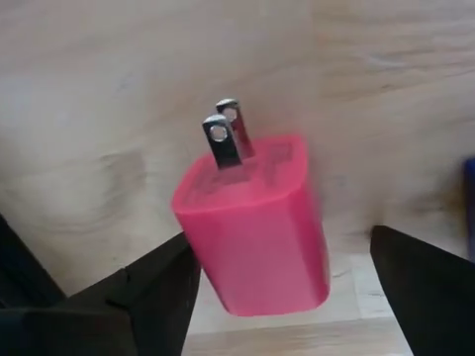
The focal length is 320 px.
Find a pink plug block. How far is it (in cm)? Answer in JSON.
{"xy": [245, 209], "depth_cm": 7.6}
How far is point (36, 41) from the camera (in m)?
0.097
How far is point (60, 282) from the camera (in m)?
0.159
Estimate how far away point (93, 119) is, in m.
0.109
